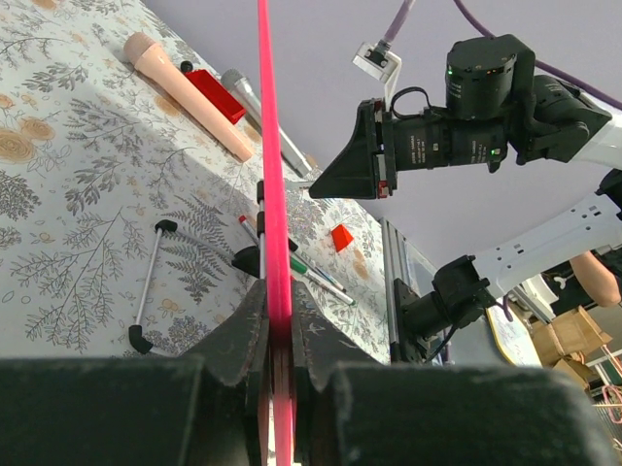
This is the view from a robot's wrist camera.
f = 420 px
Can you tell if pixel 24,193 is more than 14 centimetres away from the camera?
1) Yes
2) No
1)
